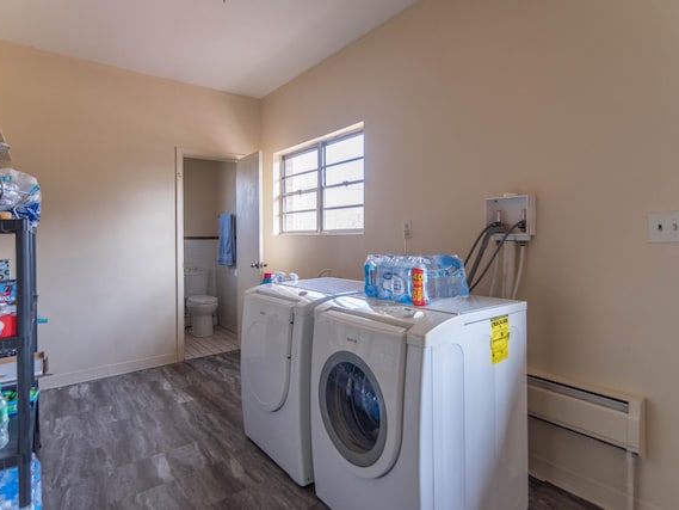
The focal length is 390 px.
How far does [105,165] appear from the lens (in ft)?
10.5

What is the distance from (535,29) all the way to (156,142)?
2998 millimetres

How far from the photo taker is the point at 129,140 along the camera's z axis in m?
3.29

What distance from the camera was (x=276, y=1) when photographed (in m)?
2.33

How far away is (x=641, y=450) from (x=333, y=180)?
255 centimetres

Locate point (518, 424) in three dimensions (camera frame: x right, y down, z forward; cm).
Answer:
(73, 69, 156)

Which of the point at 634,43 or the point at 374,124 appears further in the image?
the point at 374,124

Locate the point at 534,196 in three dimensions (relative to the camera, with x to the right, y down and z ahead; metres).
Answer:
(0.91, -0.27, 1.80)

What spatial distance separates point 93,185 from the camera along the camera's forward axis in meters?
3.15

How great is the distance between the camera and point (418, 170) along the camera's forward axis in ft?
7.71

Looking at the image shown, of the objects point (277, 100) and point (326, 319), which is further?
point (277, 100)

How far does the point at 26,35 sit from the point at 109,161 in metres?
0.95

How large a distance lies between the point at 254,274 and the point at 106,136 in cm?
164

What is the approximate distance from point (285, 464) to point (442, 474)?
887 millimetres

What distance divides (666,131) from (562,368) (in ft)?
3.41

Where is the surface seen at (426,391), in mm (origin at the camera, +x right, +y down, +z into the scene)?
(269, 420, 1190)

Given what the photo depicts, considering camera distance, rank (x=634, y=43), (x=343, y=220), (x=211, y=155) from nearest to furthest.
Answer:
(x=634, y=43)
(x=343, y=220)
(x=211, y=155)

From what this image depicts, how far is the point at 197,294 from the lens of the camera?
4.84m

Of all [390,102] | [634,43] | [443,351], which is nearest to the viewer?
[443,351]

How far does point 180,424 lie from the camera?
238 centimetres

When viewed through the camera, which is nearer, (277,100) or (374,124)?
(374,124)

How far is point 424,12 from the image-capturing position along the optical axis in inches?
90.2

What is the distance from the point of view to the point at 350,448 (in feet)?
4.82
